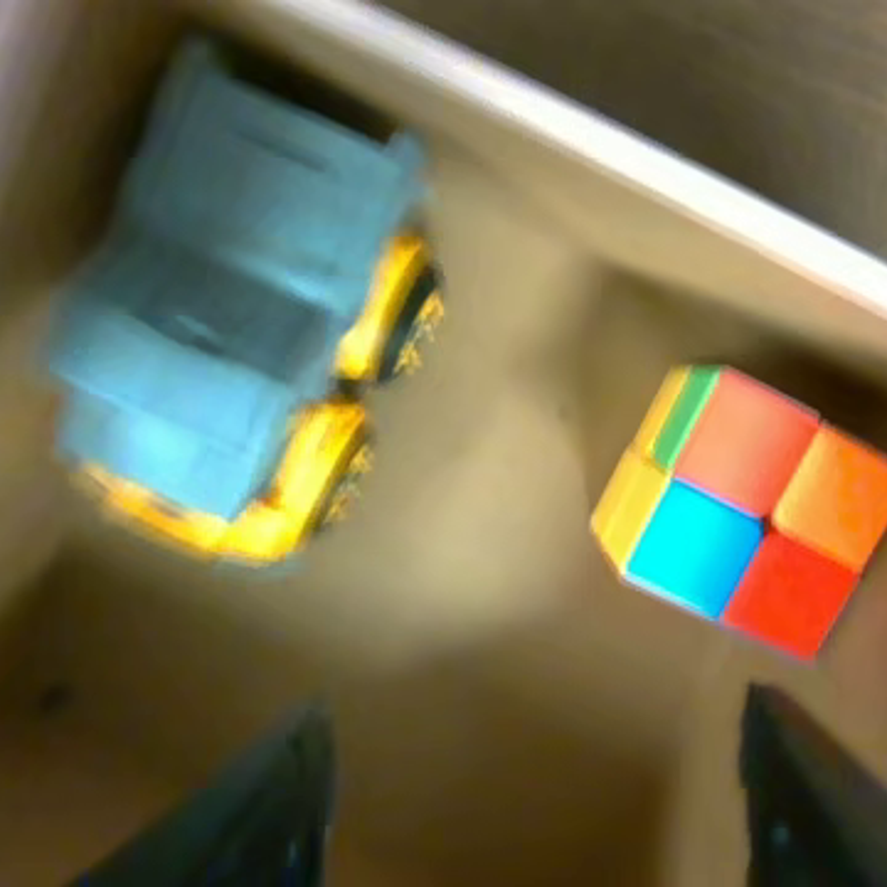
Question: Which of left or right would make the claim 'the truck near (252, 299) isn't on the gripper's ___' the truth, judging by the camera view?
Answer: right

Question: When packing items in order from the camera's right side to its left side, would the gripper be packed before the truck near (252, 299)?
Answer: yes

